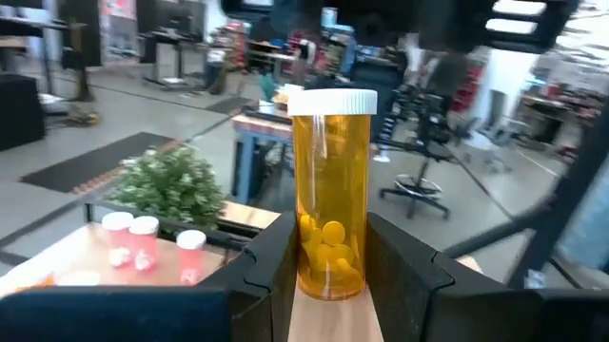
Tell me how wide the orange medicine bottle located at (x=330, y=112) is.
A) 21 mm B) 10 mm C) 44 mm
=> A) 21 mm
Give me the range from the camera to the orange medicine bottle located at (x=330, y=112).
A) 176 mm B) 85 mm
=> B) 85 mm
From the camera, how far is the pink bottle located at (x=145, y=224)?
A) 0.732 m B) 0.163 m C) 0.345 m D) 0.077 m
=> C) 0.345 m
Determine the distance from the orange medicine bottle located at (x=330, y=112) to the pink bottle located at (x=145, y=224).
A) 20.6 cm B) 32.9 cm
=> B) 32.9 cm
